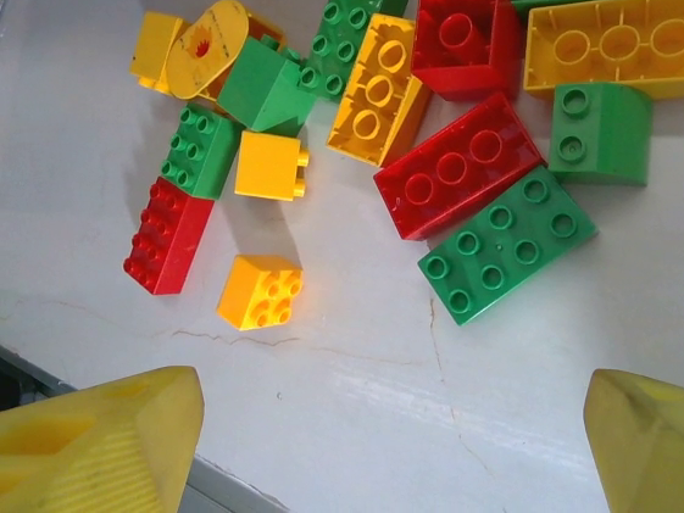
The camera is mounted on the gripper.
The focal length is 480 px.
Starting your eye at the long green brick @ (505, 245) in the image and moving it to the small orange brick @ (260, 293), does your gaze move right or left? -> left
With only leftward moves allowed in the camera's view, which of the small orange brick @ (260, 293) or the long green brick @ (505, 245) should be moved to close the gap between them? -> the long green brick
